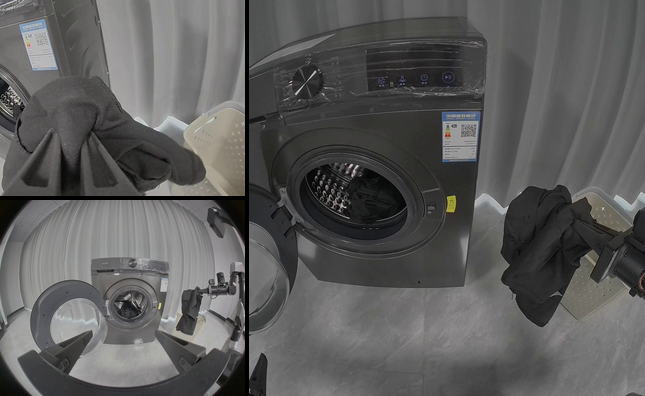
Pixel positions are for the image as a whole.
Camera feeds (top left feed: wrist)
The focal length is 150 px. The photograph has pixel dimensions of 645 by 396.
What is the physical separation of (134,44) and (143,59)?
3.20 inches

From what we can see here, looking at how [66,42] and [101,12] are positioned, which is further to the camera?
[101,12]

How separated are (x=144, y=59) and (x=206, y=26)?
0.306 meters

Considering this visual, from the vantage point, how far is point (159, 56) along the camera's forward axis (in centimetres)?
67.9

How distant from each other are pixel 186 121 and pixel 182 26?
518 millimetres

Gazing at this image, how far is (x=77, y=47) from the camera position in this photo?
36.3 centimetres

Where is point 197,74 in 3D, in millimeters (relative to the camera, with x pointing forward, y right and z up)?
(722, 351, 88)

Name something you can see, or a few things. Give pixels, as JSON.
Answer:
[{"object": "cloth", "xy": [84, 109]}]

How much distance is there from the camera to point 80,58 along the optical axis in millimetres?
382

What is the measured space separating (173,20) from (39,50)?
589 millimetres

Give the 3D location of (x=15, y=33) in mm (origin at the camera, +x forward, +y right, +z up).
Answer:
(246, -222, 127)

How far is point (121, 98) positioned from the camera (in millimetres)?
867

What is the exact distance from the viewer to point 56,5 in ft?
0.810

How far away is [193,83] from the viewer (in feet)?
2.487

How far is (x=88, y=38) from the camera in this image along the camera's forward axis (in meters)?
0.449

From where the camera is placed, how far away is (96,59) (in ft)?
1.784

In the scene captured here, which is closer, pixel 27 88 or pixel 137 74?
pixel 27 88

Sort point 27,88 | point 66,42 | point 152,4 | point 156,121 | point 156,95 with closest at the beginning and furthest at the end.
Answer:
point 66,42, point 27,88, point 152,4, point 156,95, point 156,121
